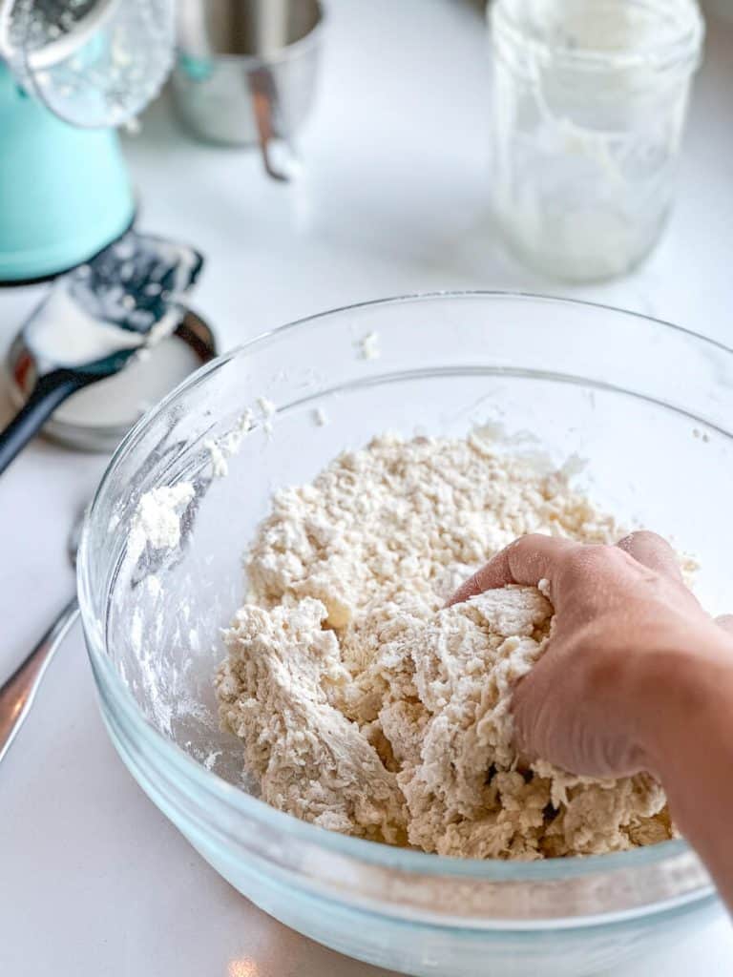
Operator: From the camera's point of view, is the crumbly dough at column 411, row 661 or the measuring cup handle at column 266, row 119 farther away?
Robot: measuring cup handle
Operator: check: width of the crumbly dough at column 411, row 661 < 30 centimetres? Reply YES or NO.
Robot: YES
